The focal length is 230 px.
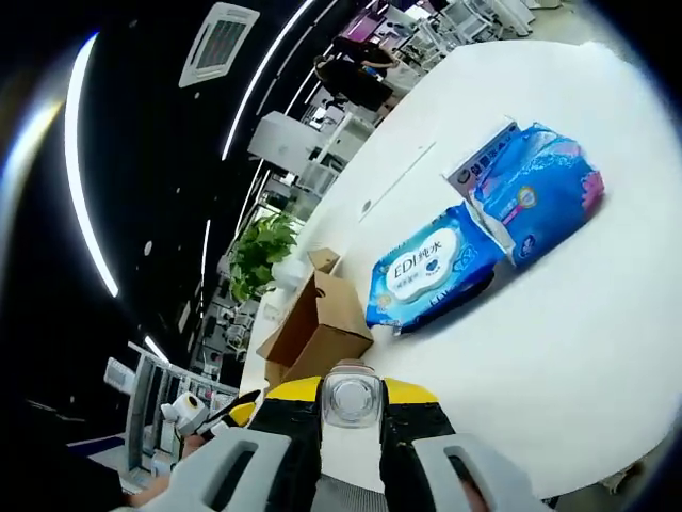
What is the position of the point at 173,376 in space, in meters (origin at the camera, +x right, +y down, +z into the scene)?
(-2.709, 1.558, 2.366)

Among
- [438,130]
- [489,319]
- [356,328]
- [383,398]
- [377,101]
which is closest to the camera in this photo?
[383,398]

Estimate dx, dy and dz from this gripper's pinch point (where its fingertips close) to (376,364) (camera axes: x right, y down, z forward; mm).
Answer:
(25, 74, 176)

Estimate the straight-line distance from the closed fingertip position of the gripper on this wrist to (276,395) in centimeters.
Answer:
6.4

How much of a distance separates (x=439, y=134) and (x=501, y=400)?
48.6 centimetres

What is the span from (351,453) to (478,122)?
0.584 meters

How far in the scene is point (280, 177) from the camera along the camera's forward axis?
521.3cm

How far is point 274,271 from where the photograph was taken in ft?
2.709

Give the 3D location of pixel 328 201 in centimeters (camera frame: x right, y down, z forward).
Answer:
(-10.9, -35.6, 106.2)

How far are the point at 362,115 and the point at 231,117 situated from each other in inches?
99.49

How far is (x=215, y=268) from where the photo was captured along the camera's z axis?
5250 mm

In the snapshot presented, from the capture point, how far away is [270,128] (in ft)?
13.955

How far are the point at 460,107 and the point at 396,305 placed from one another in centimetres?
45.7

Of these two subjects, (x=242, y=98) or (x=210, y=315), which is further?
(x=210, y=315)

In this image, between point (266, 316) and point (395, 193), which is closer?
point (395, 193)

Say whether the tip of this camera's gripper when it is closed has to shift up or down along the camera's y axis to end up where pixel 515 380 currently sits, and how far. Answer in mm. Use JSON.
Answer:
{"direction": "down", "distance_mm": 34}

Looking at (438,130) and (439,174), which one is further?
(438,130)

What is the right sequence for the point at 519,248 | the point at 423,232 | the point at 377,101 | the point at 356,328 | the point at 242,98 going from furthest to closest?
the point at 242,98, the point at 377,101, the point at 356,328, the point at 423,232, the point at 519,248

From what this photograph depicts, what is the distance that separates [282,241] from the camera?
0.820 metres

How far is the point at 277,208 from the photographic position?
5.471m

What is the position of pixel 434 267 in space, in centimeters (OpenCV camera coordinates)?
(9.1, -0.7, 23.4)

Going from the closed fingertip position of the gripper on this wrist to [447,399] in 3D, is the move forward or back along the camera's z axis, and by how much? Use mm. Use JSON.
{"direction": "forward", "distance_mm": 58}

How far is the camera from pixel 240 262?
2.354 feet

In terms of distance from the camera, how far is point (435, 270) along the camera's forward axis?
230 millimetres

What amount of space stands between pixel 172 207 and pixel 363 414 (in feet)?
13.694

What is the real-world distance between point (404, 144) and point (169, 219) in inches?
158.18

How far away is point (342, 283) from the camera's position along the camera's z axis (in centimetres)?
43.8
